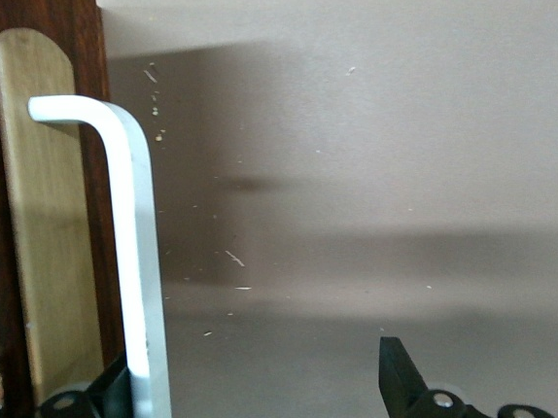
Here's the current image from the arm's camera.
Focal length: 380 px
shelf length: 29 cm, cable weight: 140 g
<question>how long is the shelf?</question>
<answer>the shelf is 29 cm long.</answer>
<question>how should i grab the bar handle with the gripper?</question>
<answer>close the fingers around the long straight part of the bar and pull slowly and steadily, without bumping the wood behind it.</answer>
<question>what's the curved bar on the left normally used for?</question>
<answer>it looks like a handle, so it's for gripping to pull something open or shut.</answer>
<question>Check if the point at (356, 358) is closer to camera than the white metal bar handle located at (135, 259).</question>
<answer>No</answer>
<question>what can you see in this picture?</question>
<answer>there's a pale bar handle, a light wooden strip with a rounded top on darker wood, a scuffed greyish surface, and black gripper parts at the bottom edge.</answer>
